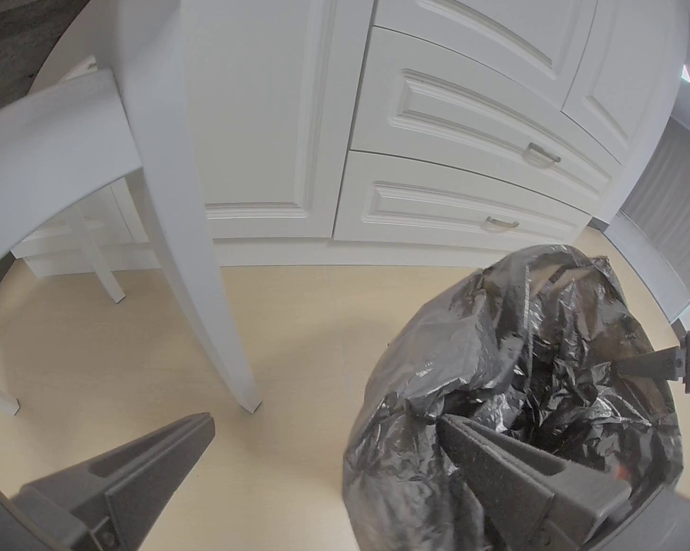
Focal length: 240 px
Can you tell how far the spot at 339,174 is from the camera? Roughly 0.396 metres
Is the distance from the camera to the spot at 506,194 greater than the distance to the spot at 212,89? Yes
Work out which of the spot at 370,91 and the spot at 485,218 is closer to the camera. The spot at 370,91
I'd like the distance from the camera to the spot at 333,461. Roughly 0.284 metres
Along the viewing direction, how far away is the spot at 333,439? Roughly 0.307 metres
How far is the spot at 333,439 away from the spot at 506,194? Roughly 0.585 metres
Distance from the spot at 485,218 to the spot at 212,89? Roughly 0.570 metres
